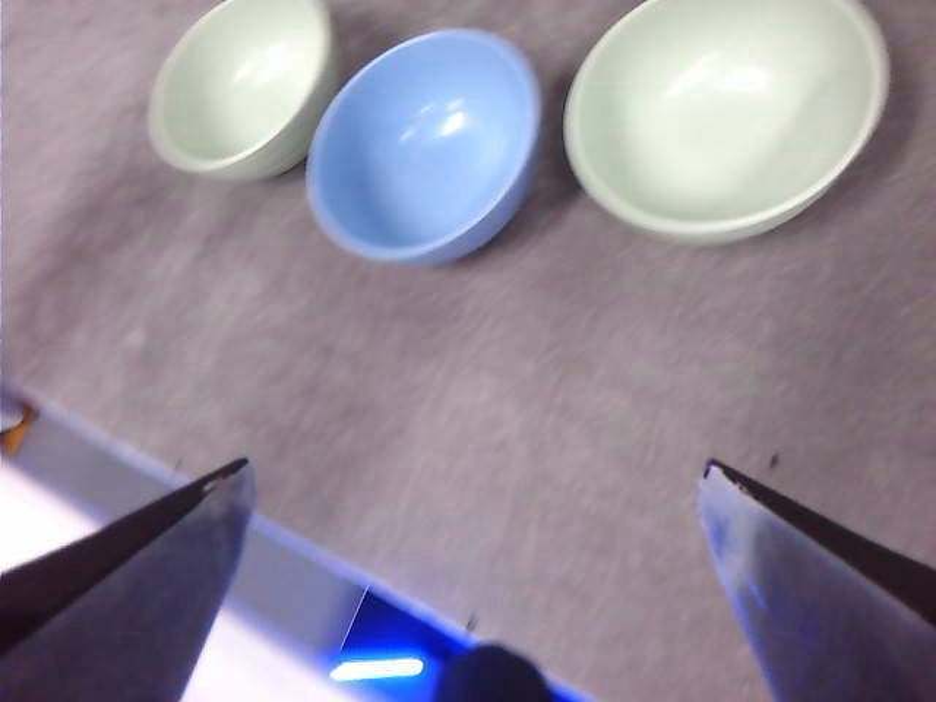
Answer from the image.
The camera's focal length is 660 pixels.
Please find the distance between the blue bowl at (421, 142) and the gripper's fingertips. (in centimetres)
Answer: 32.6
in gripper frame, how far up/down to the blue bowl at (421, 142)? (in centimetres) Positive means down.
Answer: -4.3
